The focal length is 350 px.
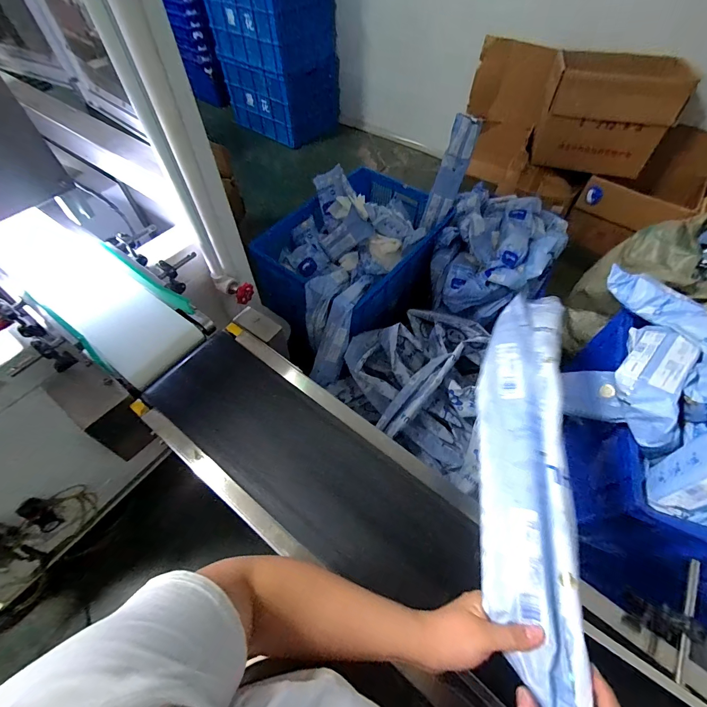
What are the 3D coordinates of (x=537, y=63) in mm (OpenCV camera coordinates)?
(974, -1536, 1842)

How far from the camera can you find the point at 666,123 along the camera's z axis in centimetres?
154.2

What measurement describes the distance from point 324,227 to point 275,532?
1.320 metres

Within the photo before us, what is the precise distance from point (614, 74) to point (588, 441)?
5.454ft

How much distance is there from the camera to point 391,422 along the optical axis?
1.153 meters

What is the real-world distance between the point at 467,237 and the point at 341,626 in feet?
4.697

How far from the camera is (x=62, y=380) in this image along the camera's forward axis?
2.223 ft

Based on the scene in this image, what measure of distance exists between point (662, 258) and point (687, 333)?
670 mm

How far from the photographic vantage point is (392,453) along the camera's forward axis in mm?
610

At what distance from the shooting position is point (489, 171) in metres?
2.052

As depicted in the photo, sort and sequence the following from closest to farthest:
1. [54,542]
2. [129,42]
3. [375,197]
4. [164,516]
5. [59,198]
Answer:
[129,42]
[59,198]
[54,542]
[164,516]
[375,197]

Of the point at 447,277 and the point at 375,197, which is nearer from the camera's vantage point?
the point at 447,277

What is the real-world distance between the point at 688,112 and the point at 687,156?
23.8 centimetres

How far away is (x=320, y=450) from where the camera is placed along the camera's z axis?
617 millimetres

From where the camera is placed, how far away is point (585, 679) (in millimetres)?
293

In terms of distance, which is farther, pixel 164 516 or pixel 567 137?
pixel 567 137

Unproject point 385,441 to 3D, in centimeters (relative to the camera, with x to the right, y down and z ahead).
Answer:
(5.6, 15.6, 61.4)

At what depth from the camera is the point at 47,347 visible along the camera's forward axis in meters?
0.642

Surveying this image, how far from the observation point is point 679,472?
0.679 metres

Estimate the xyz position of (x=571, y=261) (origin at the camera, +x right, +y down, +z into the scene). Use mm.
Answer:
(1252, -525, 1993)

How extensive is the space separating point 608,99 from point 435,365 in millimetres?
1537

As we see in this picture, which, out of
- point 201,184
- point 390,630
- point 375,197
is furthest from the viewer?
point 375,197

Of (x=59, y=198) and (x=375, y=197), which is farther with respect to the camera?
(x=375, y=197)
